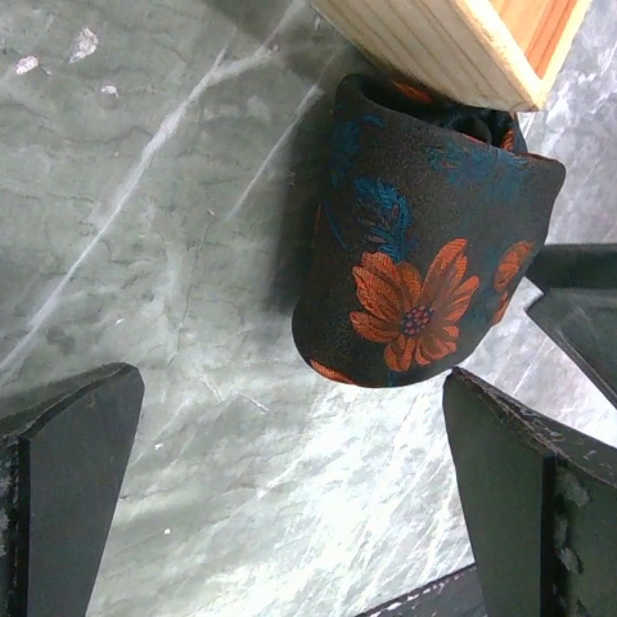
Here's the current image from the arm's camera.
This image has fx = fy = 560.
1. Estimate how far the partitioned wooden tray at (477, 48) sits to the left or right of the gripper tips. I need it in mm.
Right 46 mm
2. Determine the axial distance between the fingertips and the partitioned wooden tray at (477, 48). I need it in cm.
5.3 cm
